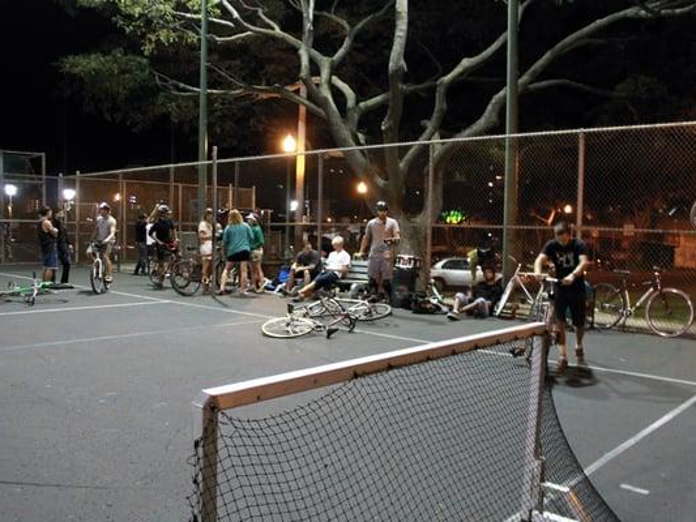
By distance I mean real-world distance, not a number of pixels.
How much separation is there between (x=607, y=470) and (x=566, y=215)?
80.9 ft

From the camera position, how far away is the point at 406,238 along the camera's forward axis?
17.4 m

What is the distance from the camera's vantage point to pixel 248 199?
24284 mm

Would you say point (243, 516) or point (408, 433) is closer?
point (243, 516)

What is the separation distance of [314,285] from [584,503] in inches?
307

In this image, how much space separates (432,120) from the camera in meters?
18.1

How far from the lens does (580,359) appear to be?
339 inches

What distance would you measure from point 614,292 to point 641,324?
28.9 inches

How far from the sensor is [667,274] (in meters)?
29.7

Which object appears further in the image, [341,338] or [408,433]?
[341,338]

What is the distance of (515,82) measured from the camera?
1287cm

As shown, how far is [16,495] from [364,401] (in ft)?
10.1

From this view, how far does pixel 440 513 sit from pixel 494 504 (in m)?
0.37

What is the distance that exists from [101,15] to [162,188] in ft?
21.7

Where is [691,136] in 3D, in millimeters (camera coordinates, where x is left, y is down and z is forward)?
(-10576, -3840, 21466)

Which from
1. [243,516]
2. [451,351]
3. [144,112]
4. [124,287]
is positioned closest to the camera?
[451,351]

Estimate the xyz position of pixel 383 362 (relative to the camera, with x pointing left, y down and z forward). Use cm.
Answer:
(-16, 45, 310)

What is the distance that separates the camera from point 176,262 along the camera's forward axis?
15.4 meters

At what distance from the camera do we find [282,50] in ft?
73.4

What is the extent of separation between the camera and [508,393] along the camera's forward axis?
266 inches

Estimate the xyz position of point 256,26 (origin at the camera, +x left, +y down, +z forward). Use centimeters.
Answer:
(283, -727, 2149)

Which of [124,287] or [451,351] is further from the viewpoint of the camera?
[124,287]

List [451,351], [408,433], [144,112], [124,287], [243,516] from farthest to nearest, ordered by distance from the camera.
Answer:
[144,112]
[124,287]
[408,433]
[243,516]
[451,351]
